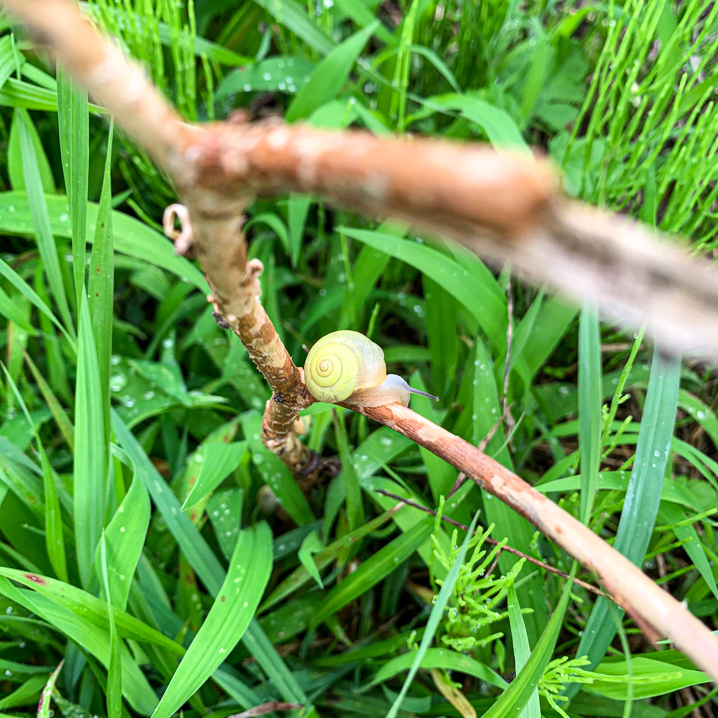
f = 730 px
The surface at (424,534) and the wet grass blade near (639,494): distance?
About 0.083m, straight-line.
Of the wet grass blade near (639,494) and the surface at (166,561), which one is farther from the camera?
The surface at (166,561) is deeper.
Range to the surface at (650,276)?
About 0.129m from the camera.
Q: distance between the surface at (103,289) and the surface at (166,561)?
0.129m or so.
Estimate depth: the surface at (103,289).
Looks like 0.286m.
